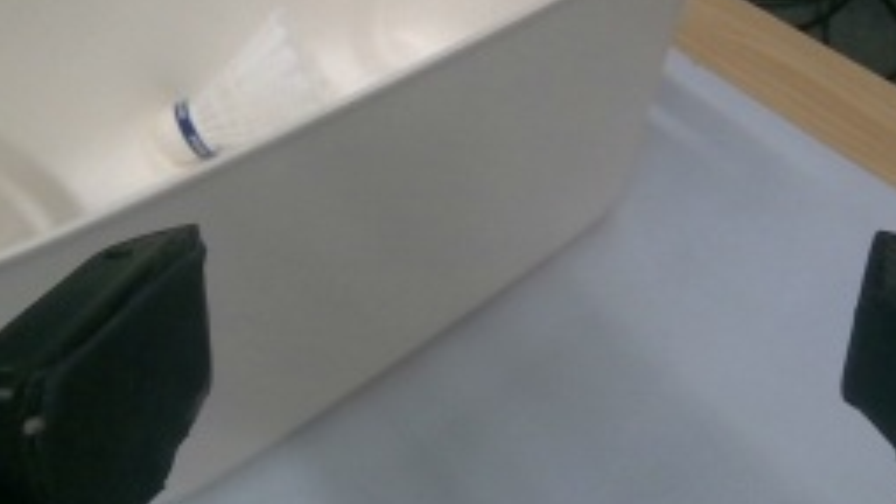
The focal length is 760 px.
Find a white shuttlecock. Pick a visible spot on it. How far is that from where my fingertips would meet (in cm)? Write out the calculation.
Where the fingertips would meet: pixel (510, 271), depth ≈ 11.2 cm
White shuttlecock: pixel (267, 92), depth ≈ 36.3 cm
Forward = object depth - fingertip depth = 36.3 - 11.2 = 25.1 cm
Right of the fingertips ≈ -9.6 cm
Down from the fingertips ≈ -7.0 cm
Straight-line distance = √(forward² + right² + down²) = √(25.1² + (-9.6)² + (-7.0)²) = 27.8 cm
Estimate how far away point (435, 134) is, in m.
0.192
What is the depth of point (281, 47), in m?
0.363
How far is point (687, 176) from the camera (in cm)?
35.1
